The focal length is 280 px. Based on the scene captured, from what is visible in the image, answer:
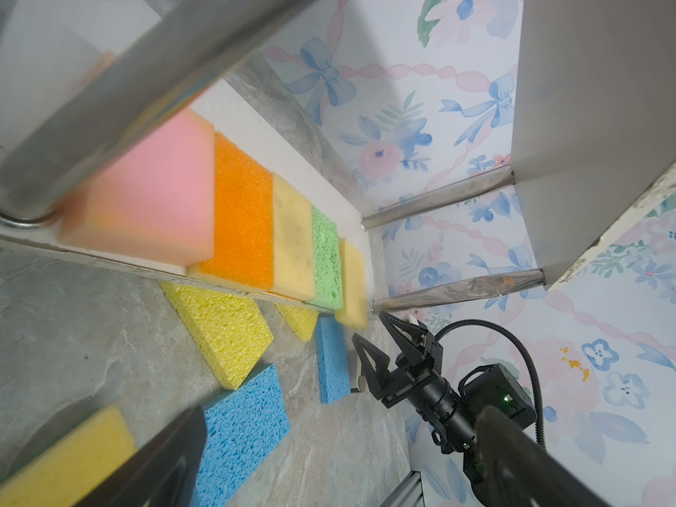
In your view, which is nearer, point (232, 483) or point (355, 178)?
point (232, 483)

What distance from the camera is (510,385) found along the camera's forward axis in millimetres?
351

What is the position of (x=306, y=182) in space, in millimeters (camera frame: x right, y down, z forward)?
(-44, -91, 393)

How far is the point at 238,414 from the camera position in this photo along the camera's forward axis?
273mm

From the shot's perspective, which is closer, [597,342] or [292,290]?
[292,290]

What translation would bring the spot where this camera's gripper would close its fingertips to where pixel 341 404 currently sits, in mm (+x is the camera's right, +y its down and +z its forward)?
(5, 184, 374)

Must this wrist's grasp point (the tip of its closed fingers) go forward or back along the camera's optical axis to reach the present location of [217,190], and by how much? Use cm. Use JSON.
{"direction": "forward", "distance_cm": 12.4}

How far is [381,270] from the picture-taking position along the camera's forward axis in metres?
0.832

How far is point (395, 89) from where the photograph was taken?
59.8 cm

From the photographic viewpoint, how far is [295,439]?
1.162 feet

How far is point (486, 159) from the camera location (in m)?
0.802

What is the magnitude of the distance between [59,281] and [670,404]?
3.122ft

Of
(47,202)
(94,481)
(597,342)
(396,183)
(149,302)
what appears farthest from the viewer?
(396,183)

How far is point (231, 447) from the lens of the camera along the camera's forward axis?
0.847 ft

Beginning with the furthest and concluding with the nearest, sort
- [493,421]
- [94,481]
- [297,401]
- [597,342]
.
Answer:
[597,342]
[297,401]
[94,481]
[493,421]

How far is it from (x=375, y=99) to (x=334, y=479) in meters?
0.659

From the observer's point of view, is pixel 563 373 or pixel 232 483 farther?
pixel 563 373

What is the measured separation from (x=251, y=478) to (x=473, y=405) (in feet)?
0.938

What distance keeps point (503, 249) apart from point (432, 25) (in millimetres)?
551

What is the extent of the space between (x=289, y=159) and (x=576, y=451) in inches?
31.35

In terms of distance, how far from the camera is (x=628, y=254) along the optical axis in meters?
0.649

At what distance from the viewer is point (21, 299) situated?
0.175 m

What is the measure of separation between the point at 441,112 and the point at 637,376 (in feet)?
2.209

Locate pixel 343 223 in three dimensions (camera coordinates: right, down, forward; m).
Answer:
(0.010, -0.046, 0.478)

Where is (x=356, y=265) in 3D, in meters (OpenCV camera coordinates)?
(0.028, 0.018, 0.428)

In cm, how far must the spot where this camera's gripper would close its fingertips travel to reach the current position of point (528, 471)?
5.3

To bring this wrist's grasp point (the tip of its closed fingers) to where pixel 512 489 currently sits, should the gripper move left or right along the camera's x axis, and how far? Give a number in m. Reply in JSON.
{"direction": "right", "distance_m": 0.048}
